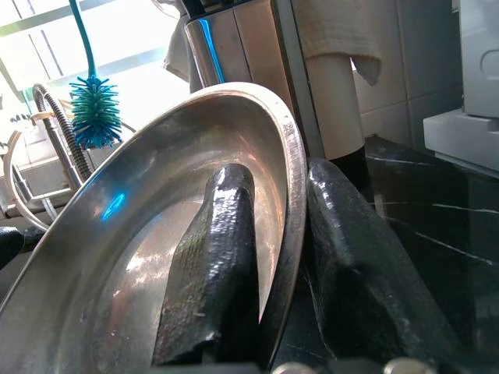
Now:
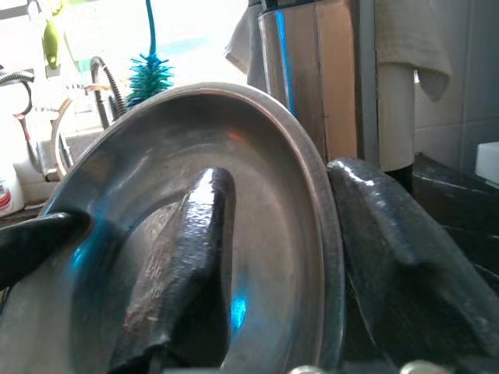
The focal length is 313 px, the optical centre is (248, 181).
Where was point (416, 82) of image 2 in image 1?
[354, 69]
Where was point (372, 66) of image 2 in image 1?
[300, 60]
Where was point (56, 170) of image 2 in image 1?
[15, 205]
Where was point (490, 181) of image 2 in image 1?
[438, 152]
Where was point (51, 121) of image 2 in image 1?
[2, 155]
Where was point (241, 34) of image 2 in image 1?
[177, 46]
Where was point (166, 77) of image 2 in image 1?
[109, 96]
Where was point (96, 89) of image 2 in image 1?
[44, 117]
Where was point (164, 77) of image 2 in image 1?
[107, 97]
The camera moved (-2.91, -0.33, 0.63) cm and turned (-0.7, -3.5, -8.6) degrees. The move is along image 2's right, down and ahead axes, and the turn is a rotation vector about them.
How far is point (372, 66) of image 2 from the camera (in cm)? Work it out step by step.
Same point in image 1: (300, 60)
Lens distortion: small
Without the rotation = (300, 60) rotated by (0.7, 3.5, 8.6) degrees = (338, 65)
Disparity in x = 338 - 372 = -34 px
Pixels from centre = 338 - 248 = 90 px
Depth = (focal length * move right - pixels from centre * move ahead) / disparity = (313 * (-2.91) - 90 * 0.63) / (-34) = (-910.83 - 56.7) / (-34) = -967.53 / (-34) = 28.5 cm
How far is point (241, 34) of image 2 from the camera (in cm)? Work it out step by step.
Same point in image 1: (177, 46)
Lens distortion: small
Without the rotation = (177, 46) rotated by (0.7, 3.5, 8.6) degrees = (218, 35)
Disparity in x = 218 - 241 = -23 px
Pixels from centre = 218 - 248 = -30 px
Depth = (focal length * move right - pixels from centre * move ahead) / disparity = (313 * (-2.91) - (-30) * 0.63) / (-23) = (-910.83 - (-18.9)) / (-23) = -891.93 / (-23) = 38.8 cm
